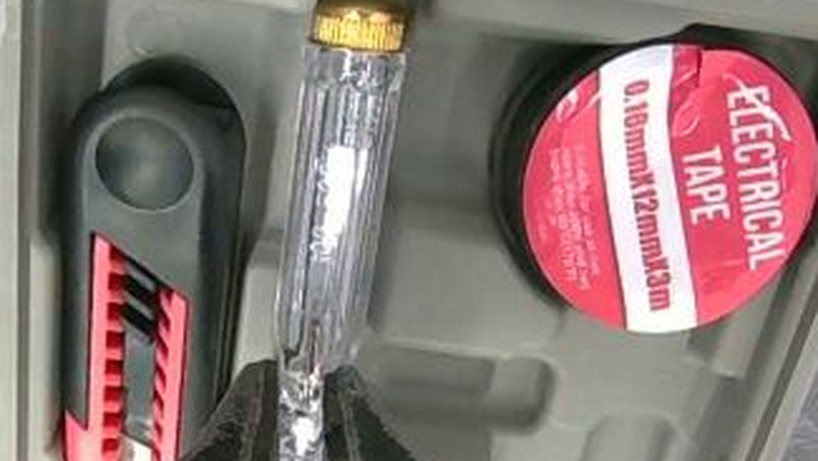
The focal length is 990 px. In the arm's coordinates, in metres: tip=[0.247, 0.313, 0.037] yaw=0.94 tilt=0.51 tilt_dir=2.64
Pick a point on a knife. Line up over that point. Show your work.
Knife: pixel (142, 295)
Where the gripper would land: (308, 320)
Offset right in the image ≈ -0.024 m
Offset up in the image ≈ 0.013 m
Image right, in the arm's axes = (cos(yaw), sin(yaw)) = (cos(0.94), sin(0.94)) = (0.590, 0.808)
Image up, in the arm's axes = (-sin(yaw), cos(yaw)) = (-0.808, 0.590)
Move = offset right * image right + offset up * image up = -0.024 * (0.590, 0.808) + 0.013 * (-0.808, 0.590) = (-0.025, -0.012) m
Target = tip + move = (0.247, 0.313) + (-0.025, -0.012) = (0.222, 0.301) m
Distance to move = sqrt((-0.025)^2 + (-0.012)^2) = 0.028 m
Lined up to begin with (within 0.02 m)? 0.028 >= 0.02, so no
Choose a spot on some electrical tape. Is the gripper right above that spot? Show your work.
Electrical tape: pixel (670, 187)
Where the gripper would land: (308, 320)
Offset right in the image ≈ 0.052 m
Offset up in the image ≈ 0.032 m
Image right, in the arm's axes = (cos(yaw), sin(yaw)) = (cos(0.94), sin(0.94)) = (0.590, 0.808)
Image up, in the arm's axes = (-sin(yaw), cos(yaw)) = (-0.808, 0.590)
Move = offset right * image right + offset up * image up = 0.052 * (0.590, 0.808) + 0.032 * (-0.808, 0.590) = (0.005, 0.061) m
Target = tip + move = (0.247, 0.313) + (0.005, 0.061) = (0.252, 0.374) m
Distance to move = sqrt(0.005^2 + 0.061^2) = 0.061 m
Lined up (within 0.02 m)? 0.061 >= 0.02, so no
